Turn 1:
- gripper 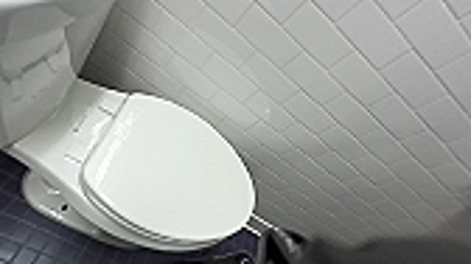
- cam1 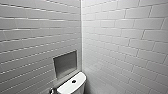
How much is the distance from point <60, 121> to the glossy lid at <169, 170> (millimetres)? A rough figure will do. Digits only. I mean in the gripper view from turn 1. 268
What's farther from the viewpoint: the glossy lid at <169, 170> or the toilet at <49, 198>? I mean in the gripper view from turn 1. toilet
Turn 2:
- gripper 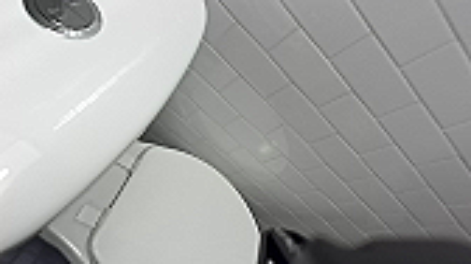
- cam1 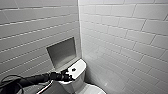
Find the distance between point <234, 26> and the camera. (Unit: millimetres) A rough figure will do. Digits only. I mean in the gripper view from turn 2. 446
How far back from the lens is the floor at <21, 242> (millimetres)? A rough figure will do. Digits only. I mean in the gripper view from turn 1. 750
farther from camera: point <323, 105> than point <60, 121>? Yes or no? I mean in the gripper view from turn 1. yes
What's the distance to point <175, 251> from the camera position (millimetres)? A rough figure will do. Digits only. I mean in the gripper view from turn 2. 574
